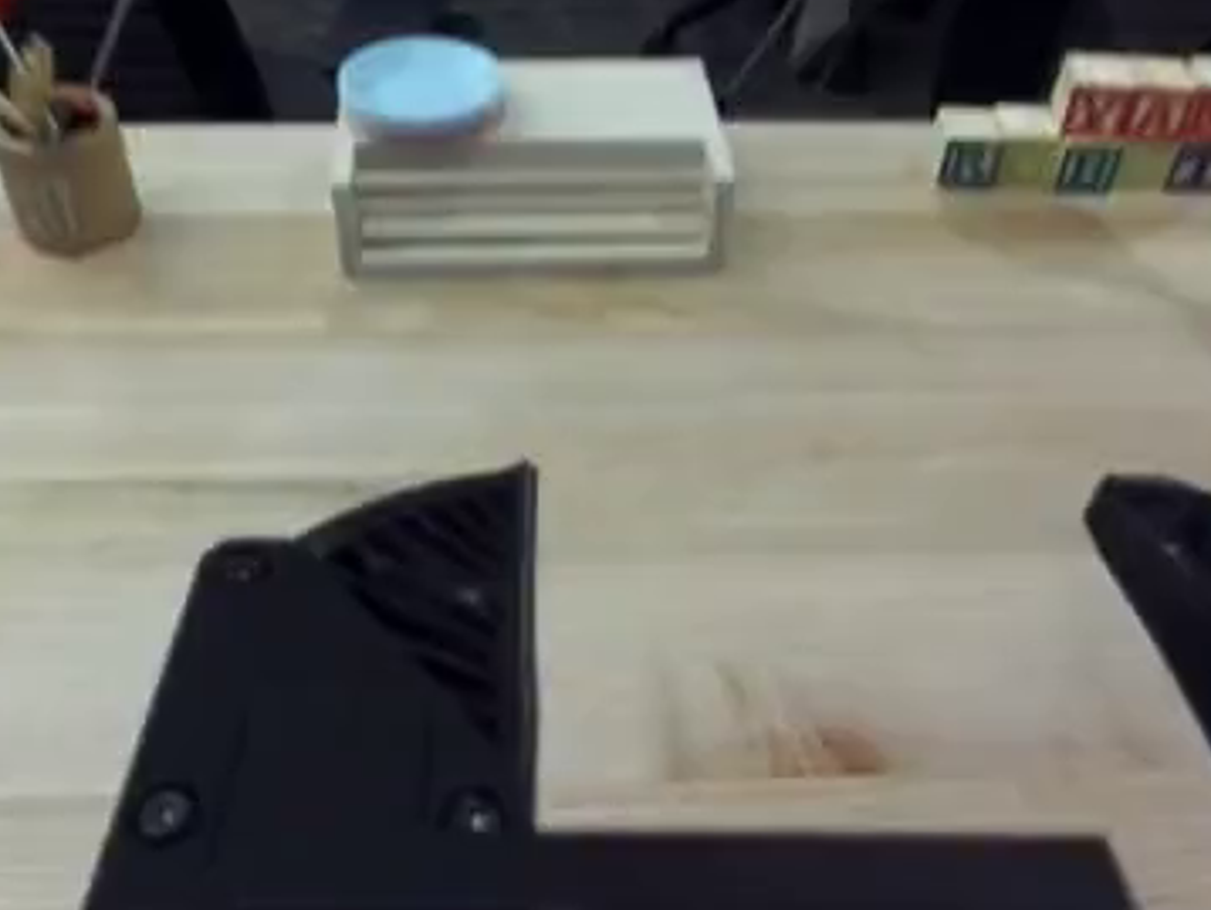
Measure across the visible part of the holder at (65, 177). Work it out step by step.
Physical size ≈ 5.7 cm
Opposite edges: (4, 191), (123, 154)
Size in the image = √((123 - 4)² + (191 - 154)²) = 125 px
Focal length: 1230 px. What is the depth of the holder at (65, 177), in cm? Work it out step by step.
Depth = focal length · physical size / size in the image = 1230 · 5.7 / 125 = 56.1 cm
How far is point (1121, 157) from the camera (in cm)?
64.0
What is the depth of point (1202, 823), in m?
0.392
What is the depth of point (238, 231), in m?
0.617
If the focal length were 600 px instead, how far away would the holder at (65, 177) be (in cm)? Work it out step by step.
Depth = focal length · physical size / size in the image = 600 · 5.7 / 125 = 27.4 cm
